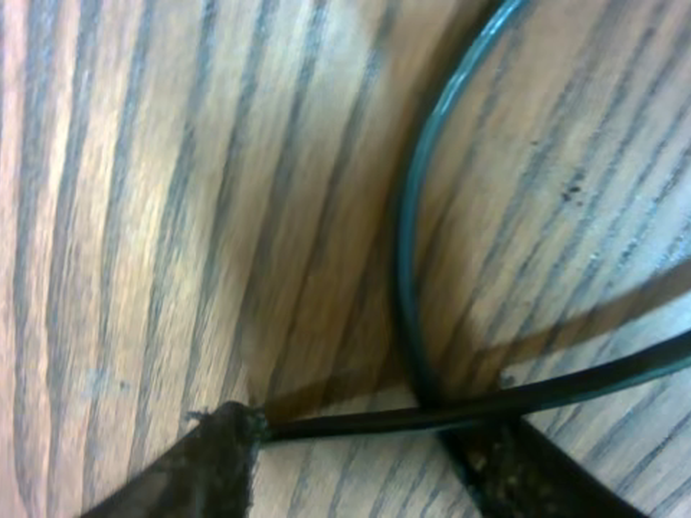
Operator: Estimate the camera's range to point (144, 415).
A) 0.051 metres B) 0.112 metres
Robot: B) 0.112 metres
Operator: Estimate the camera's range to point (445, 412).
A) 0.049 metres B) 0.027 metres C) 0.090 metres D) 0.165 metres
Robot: C) 0.090 metres
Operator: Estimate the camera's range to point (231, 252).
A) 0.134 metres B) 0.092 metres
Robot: B) 0.092 metres
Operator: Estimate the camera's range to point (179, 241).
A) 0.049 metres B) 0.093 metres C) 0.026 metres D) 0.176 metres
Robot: B) 0.093 metres
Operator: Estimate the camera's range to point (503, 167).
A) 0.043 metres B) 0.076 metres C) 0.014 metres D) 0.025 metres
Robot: B) 0.076 metres
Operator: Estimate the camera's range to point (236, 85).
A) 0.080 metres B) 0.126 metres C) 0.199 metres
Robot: A) 0.080 metres
